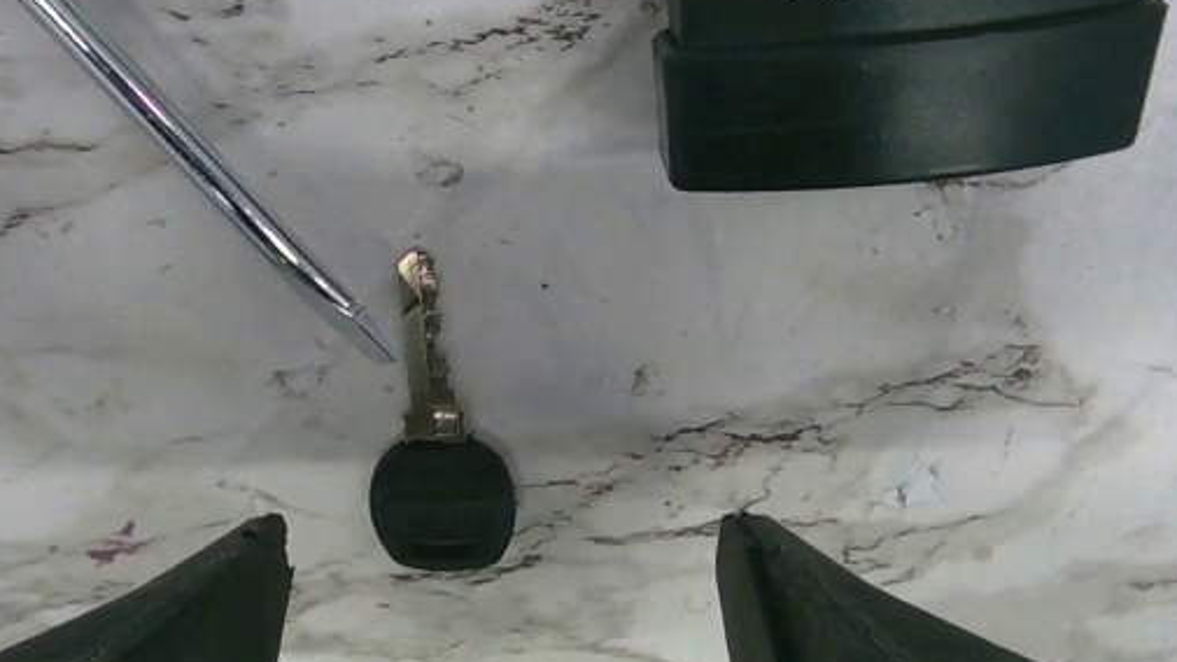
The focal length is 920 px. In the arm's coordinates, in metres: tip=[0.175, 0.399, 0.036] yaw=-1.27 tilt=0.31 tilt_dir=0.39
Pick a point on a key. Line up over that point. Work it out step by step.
Key: at (439, 467)
Going straight down, the gripper lands at: (516, 471)
Gap right in the image: about -0.014 m
Gap up in the image: about 0.002 m
Image right, in the arm's axes = (cos(yaw), sin(yaw)) = (cos(-1.27), sin(-1.27)) = (0.296, -0.955)
Image up, in the arm's axes = (-sin(yaw), cos(yaw)) = (0.955, 0.296)
Move = gap right * image right + gap up * image up = -0.014 * (0.296, -0.955) + 0.002 * (0.955, 0.296) = (-0.002, 0.014) m
New position = tip + move = (0.175, 0.399) + (-0.002, 0.014) = (0.173, 0.413) m
Distance to move = sqrt((-0.002)^2 + 0.014^2) = 0.014 m
Lined up before moving (within 0.02 m)? 0.014 < 0.02, so yes
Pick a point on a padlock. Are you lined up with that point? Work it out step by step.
Padlock: at (910, 19)
Going straight down, the gripper lands at: (516, 471)
Gap right in the image: about 0.047 m
Gap up in the image: about 0.080 m
Image right, in the arm's axes = (cos(yaw), sin(yaw)) = (cos(-1.27), sin(-1.27)) = (0.296, -0.955)
Image up, in the arm's axes = (-sin(yaw), cos(yaw)) = (0.955, 0.296)
Move = gap right * image right + gap up * image up = 0.047 * (0.296, -0.955) + 0.080 * (0.955, 0.296) = (0.090, -0.021) m
New position = tip + move = (0.175, 0.399) + (0.090, -0.021) = (0.265, 0.378) m
Distance to move = sqrt(0.090^2 + (-0.021)^2) = 0.092 m
Lined up (within 0.02 m)? 0.092 >= 0.02, so no
